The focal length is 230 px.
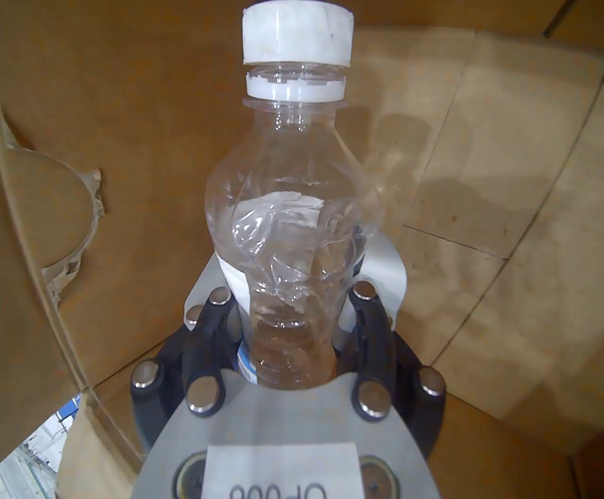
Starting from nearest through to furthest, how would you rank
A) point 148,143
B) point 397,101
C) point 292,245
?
point 292,245 < point 148,143 < point 397,101

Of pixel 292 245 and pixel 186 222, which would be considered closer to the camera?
pixel 292 245

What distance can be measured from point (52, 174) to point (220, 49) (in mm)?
99

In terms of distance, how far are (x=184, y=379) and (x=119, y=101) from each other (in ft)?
0.352

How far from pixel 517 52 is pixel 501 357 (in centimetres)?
17.4

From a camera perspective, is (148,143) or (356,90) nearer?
(148,143)

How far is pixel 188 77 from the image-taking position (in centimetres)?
10.7

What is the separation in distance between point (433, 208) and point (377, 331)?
9.6cm

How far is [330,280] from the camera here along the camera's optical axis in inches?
3.24

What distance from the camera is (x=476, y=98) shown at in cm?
10.7

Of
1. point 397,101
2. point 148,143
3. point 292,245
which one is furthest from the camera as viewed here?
point 397,101

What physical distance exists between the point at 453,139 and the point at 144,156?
0.159 metres

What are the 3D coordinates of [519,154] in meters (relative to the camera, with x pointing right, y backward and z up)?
(0.112, -0.103, 0.042)

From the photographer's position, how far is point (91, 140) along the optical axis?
3.31 inches

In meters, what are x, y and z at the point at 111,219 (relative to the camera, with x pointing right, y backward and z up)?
(-0.085, -0.101, 0.009)

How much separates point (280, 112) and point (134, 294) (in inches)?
4.91

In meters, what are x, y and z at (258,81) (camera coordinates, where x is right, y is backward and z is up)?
(-0.012, -0.070, 0.050)

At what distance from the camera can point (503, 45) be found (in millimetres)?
95

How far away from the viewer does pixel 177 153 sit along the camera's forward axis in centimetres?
11.6

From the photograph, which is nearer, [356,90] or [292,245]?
[292,245]

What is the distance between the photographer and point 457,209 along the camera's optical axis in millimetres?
128

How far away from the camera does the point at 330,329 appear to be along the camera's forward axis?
9.0 centimetres

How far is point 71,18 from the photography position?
0.063 m
